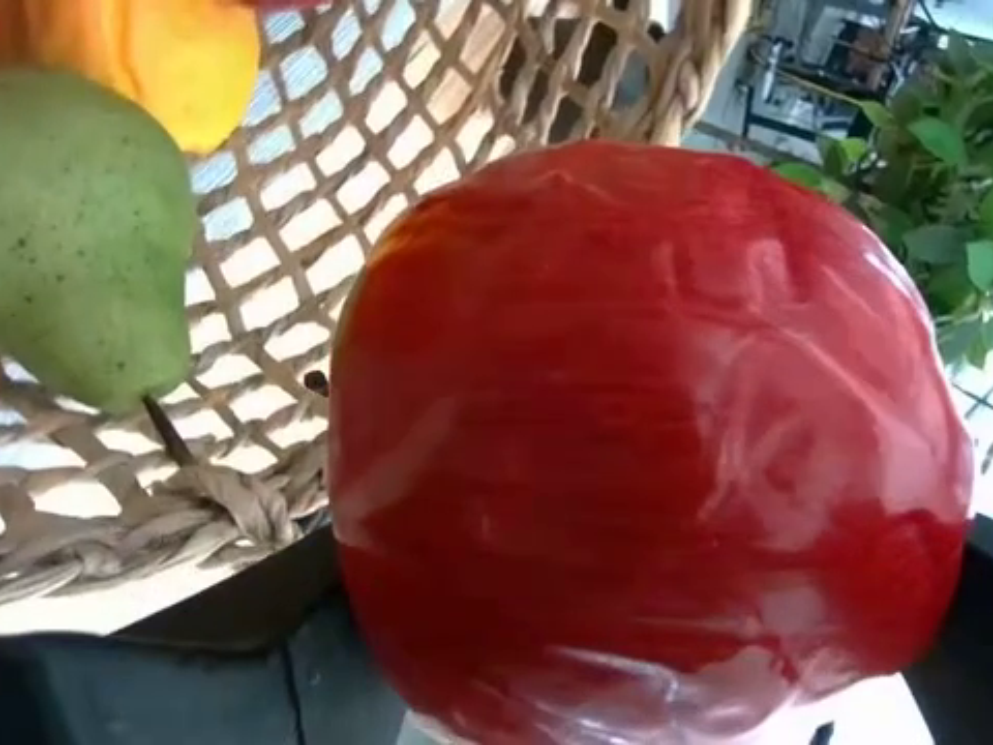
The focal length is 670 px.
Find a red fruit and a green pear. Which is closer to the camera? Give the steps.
Red fruit: at (640, 433), depth ≈ 6.2 cm
Green pear: at (50, 228), depth ≈ 16.4 cm
Depths: 6.2 < 16.4
Closer: red fruit
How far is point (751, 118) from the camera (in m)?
4.788
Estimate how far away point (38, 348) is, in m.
0.170
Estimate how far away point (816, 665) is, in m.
0.068
